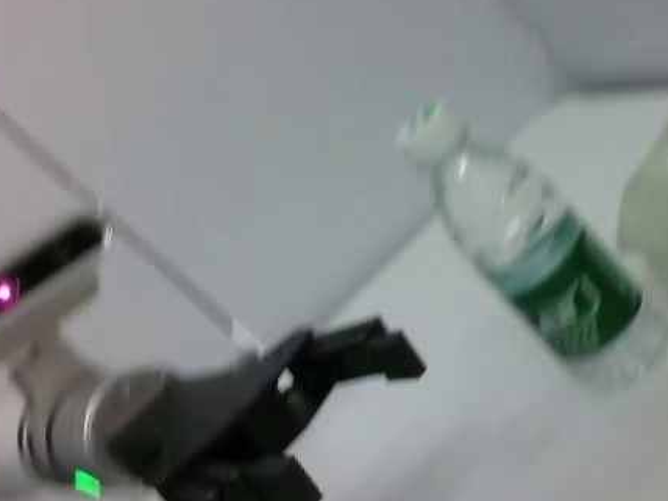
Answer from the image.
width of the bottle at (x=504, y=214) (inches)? Probably around 2.1 inches.
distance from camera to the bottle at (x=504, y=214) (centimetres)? Around 45.8 centimetres.
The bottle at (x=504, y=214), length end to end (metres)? 0.178 metres, roughly.
